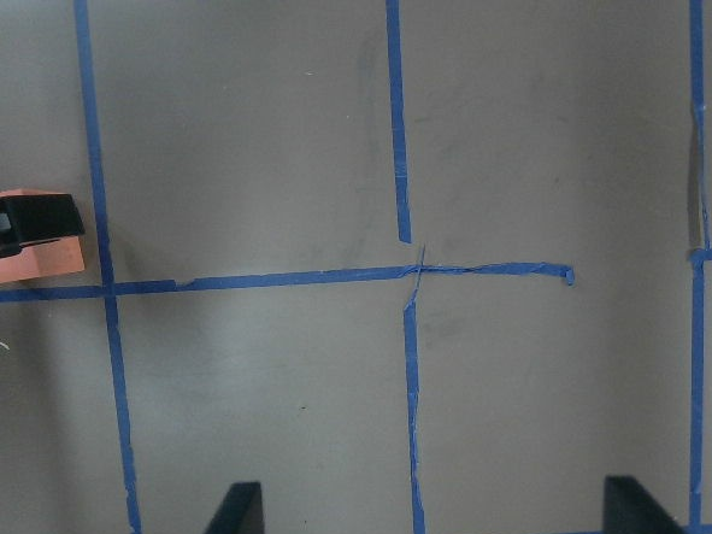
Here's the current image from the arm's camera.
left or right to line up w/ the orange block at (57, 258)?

left

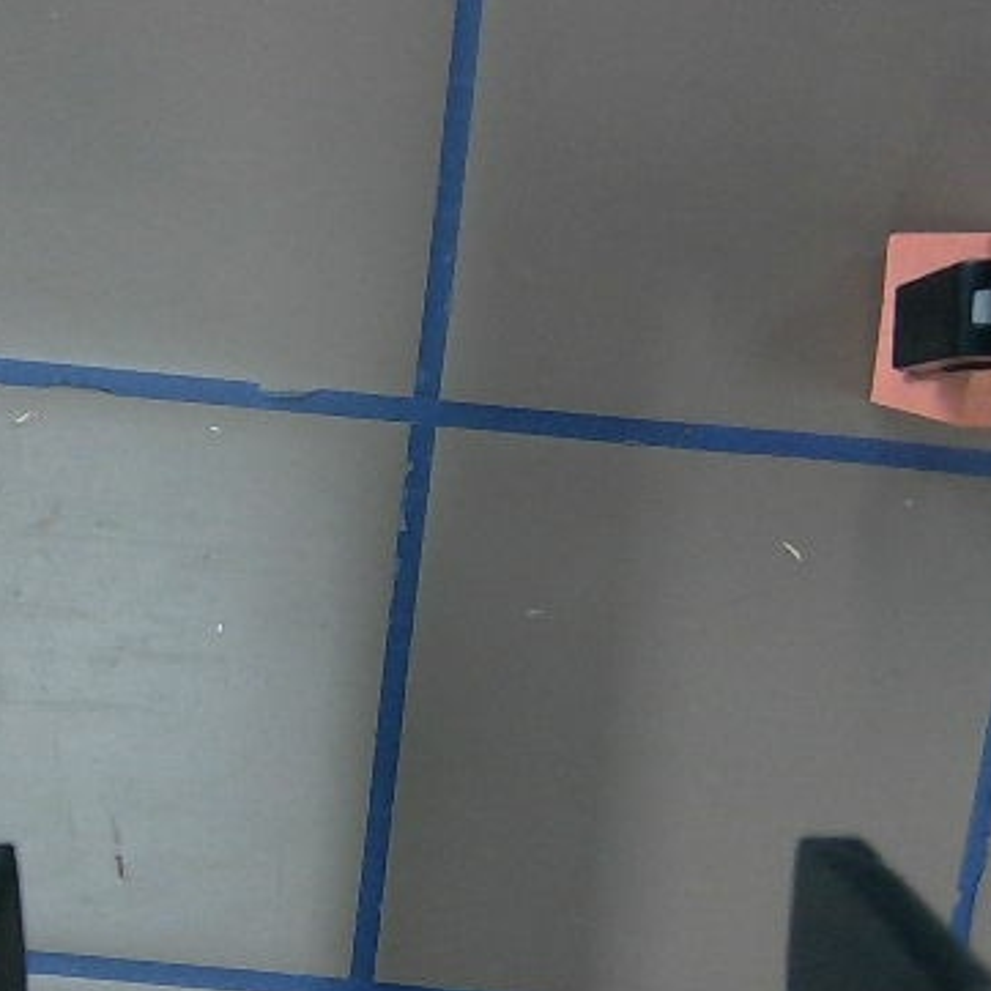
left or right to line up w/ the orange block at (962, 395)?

right

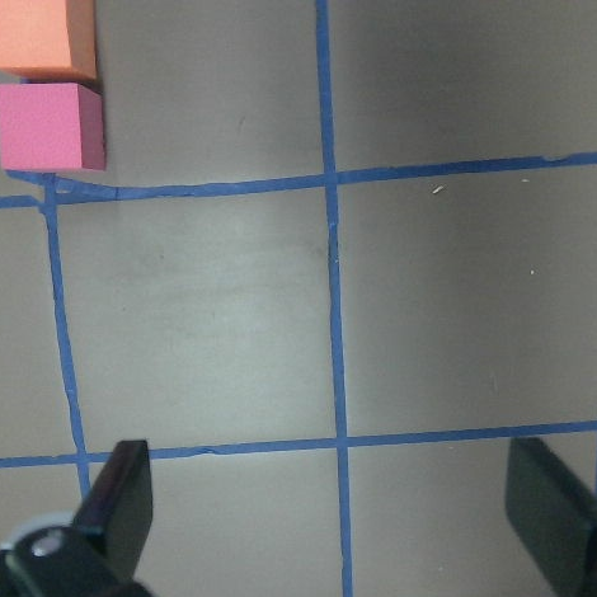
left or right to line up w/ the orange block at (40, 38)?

left

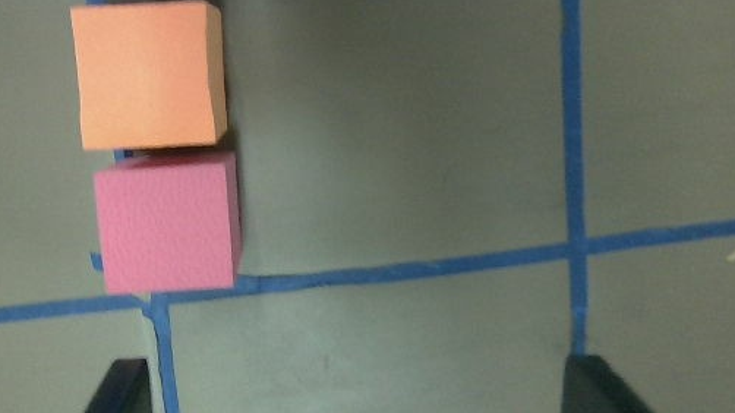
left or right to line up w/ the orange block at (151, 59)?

left

